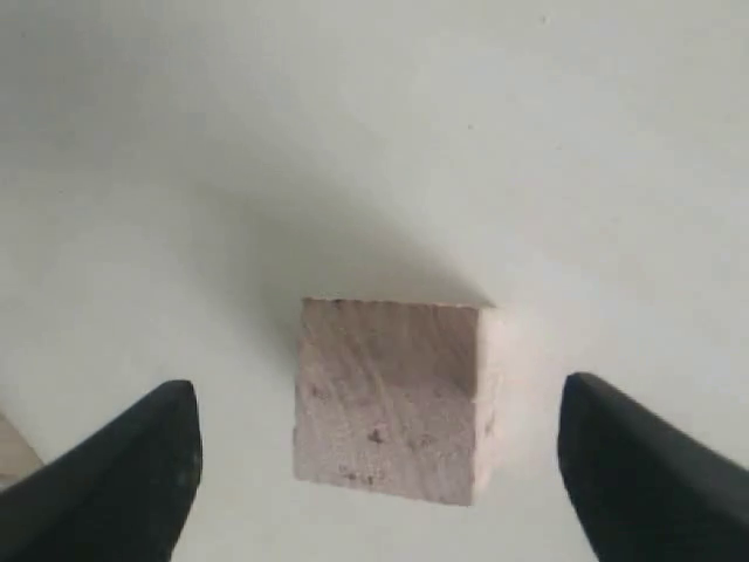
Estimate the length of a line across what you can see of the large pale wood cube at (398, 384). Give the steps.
Physical size: about 4.9 cm
Endpoints: (393, 494), (402, 303)
Apparent size = sqrt((402 - 393)^2 + (494 - 303)^2) = 191 px
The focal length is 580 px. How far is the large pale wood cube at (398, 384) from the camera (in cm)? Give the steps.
Depth = focal length * physical size / apparent size = 580 * 4.9 / 191 = 14.9 cm
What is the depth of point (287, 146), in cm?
23.3
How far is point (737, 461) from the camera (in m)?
0.17
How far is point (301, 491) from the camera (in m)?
0.22
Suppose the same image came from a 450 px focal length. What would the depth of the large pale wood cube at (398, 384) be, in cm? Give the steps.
Depth = focal length * physical size / apparent size = 450 * 4.9 / 191 = 11.5 cm
